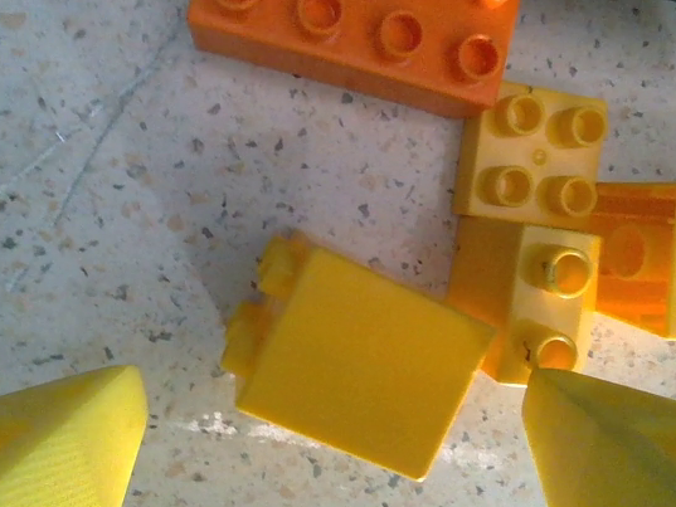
Which of the tipped-over yellow brick @ (359, 371) or the orange eight-stud brick @ (359, 6) leaves more empty space between itself and the top of the image?
=> the tipped-over yellow brick
If the yellow four-stud brick @ (534, 159) is struck on the side facing toward the orange eight-stud brick @ (359, 6), which way does it get knocked from the camera's view, left or right?
=> right
In a NumPy image array indexed as img[row, col] with row 0 at the top, is the row index of the tipped-over yellow brick @ (359, 371) smaller than that of the yellow four-stud brick @ (534, 159)?
=> no
Splitting the photo down the middle, which half would be wrong to throw away if the yellow four-stud brick @ (534, 159) is needed, left or right?
=> right
